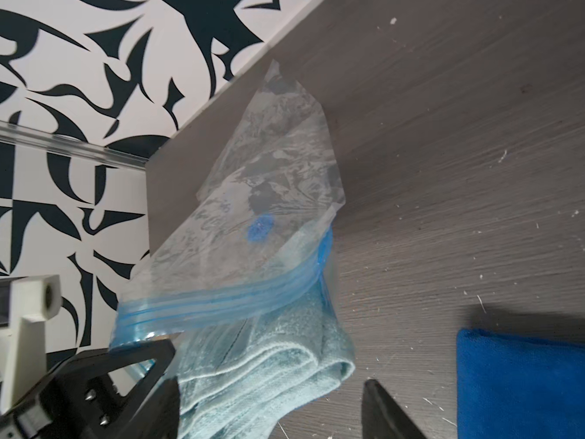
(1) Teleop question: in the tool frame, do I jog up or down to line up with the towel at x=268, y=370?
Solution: down
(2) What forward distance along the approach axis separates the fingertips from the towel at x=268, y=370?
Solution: approx. 61 mm
